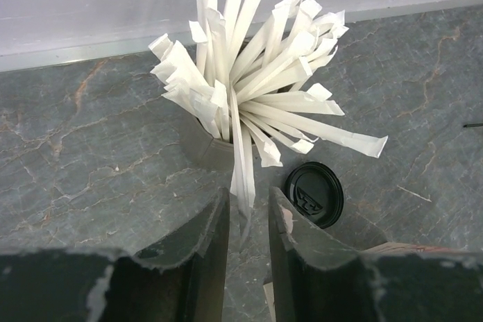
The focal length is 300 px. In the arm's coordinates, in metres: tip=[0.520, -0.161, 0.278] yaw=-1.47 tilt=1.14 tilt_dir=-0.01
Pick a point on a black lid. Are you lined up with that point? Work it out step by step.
Black lid: pixel (313, 190)
Spot straight below the gripper: (202, 217)
Gap right in the picture ≈ 0.155 m
Gap up in the picture ≈ 0.038 m
Picture right, in the arm's axes = (cos(yaw), sin(yaw)) = (cos(-1.47), sin(-1.47)) = (0.101, -0.995)
Picture up, in the arm's axes = (-sin(yaw), cos(yaw)) = (0.995, 0.101)
Move = gap right * picture right + gap up * picture up = 0.155 * (0.101, -0.995) + 0.038 * (0.995, 0.101) = (0.053, -0.150) m
Target = tip + move = (0.520, -0.161) + (0.053, -0.150) = (0.573, -0.311) m
Distance to move = sqrt(0.053^2 + (-0.150)^2) = 0.159 m
Lined up (within 0.02 m)? 0.159 >= 0.02, so no
